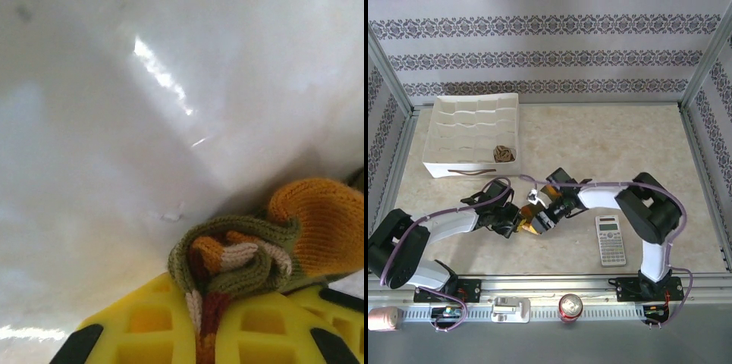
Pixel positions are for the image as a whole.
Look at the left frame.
How much reach is still needed along the approach axis to get level with the olive green sock seen at <329, 227>?
0.7 centimeters
The olive green sock seen at <329, 227> — how much sideways and how much up or down to line up?
right: 3.8 centimeters / up: 2.0 centimeters
